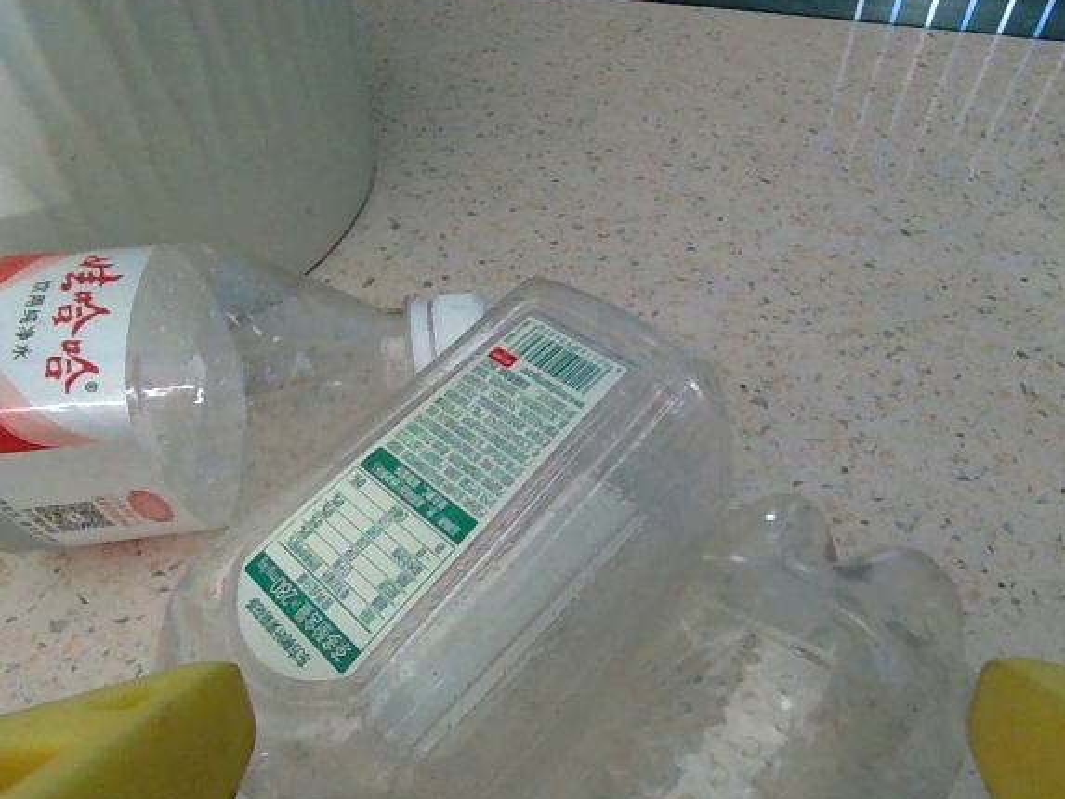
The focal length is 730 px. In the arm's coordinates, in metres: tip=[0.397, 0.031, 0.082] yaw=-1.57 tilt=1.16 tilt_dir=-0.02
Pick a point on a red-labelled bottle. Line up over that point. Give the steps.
Red-labelled bottle: at (93, 404)
Spot straight below the gripper: (603, 742)
Gap right in the picture ≈ -0.100 m
Gap up in the picture ≈ 0.063 m
Picture right, in the arm's axes = (cos(yaw), sin(yaw)) = (cos(-1.57), sin(-1.57)) = (0.001, -1.000)
Picture up, in the arm's axes = (-sin(yaw), cos(yaw)) = (1.000, 0.001)
Move = gap right * picture right + gap up * picture up = -0.100 * (0.001, -1.000) + 0.063 * (1.000, 0.001) = (0.063, 0.100) m
New position = tip + move = (0.397, 0.031) + (0.063, 0.100) = (0.460, 0.131) m
Length of the move = sqrt(0.063^2 + 0.100^2) = 0.118 m
Lined up already (within 0.02 m)? 0.118 >= 0.02, so no
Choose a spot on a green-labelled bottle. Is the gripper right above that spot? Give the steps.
Green-labelled bottle: at (539, 571)
Spot straight below the gripper: (603, 742)
Gap right in the picture ≈ -0.010 m
Gap up in the picture ≈ 0.025 m
Picture right, in the arm's axes = (cos(yaw), sin(yaw)) = (cos(-1.57), sin(-1.57)) = (0.001, -1.000)
Picture up, in the arm's axes = (-sin(yaw), cos(yaw)) = (1.000, 0.001)
Move = gap right * picture right + gap up * picture up = -0.010 * (0.001, -1.000) + 0.025 * (1.000, 0.001) = (0.025, 0.010) m
New position = tip + move = (0.397, 0.031) + (0.025, 0.010) = (0.422, 0.041) m
Length of the move = sqrt(0.025^2 + 0.010^2) = 0.027 m
Lined up (within 0.02 m)? 0.027 >= 0.02, so no
